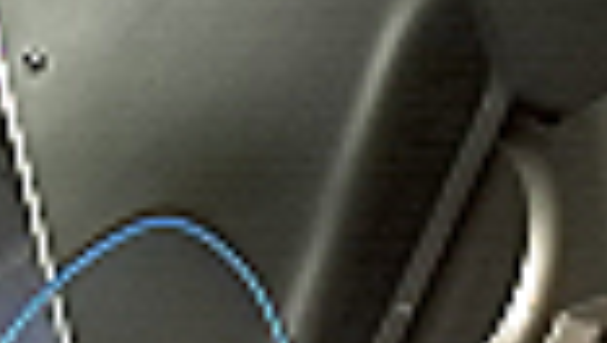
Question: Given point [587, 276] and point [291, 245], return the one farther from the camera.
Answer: point [291, 245]

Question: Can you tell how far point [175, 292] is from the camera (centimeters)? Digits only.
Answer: 31.1

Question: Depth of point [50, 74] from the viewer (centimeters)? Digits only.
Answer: 27.9

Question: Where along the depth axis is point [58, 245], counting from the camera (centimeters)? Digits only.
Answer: 29.0

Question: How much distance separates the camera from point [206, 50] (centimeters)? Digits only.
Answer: 30.0

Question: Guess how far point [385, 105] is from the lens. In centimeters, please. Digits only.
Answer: 32.0

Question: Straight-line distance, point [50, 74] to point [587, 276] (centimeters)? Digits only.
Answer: 21.5

